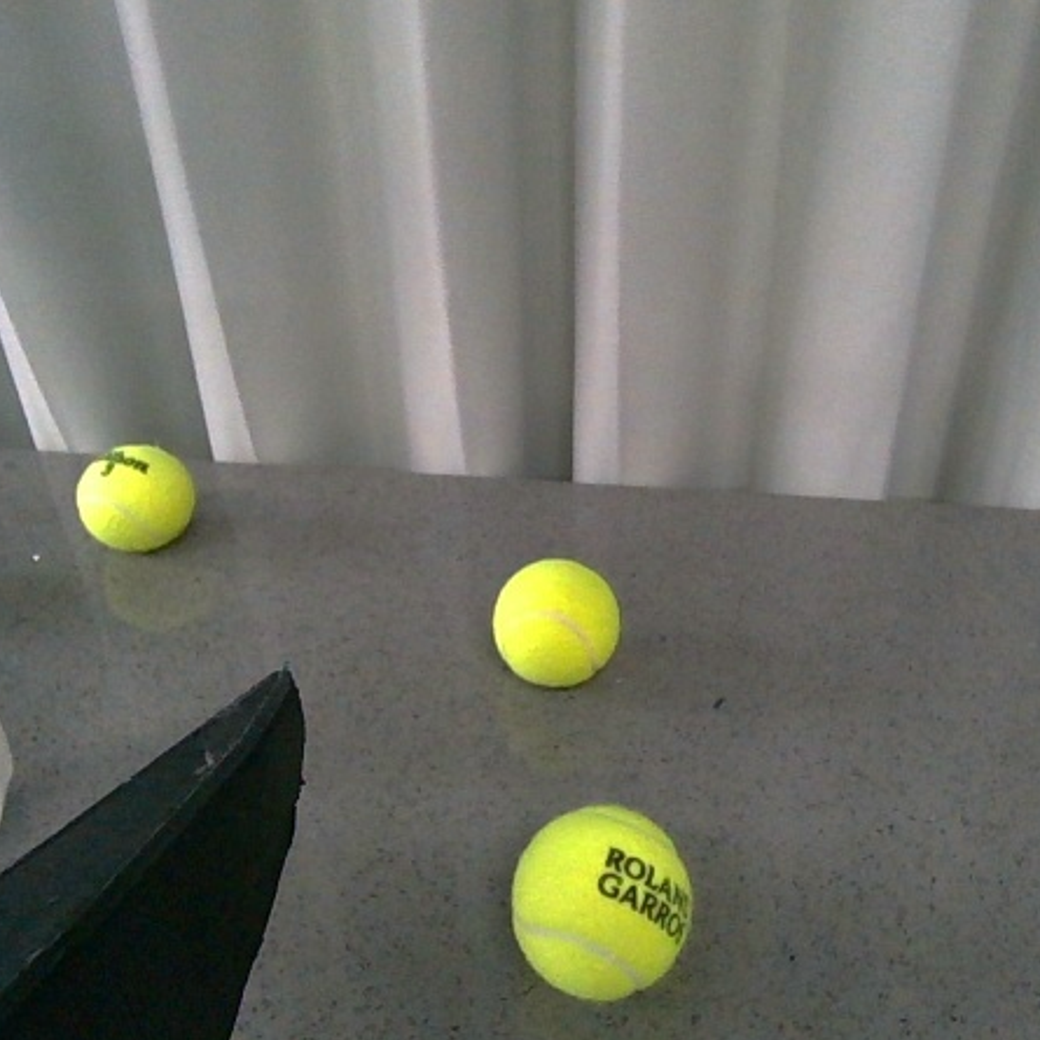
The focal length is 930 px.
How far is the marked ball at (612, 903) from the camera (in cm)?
34.6
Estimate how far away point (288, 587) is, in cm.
58.2
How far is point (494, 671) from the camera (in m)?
0.517
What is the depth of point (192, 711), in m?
0.487
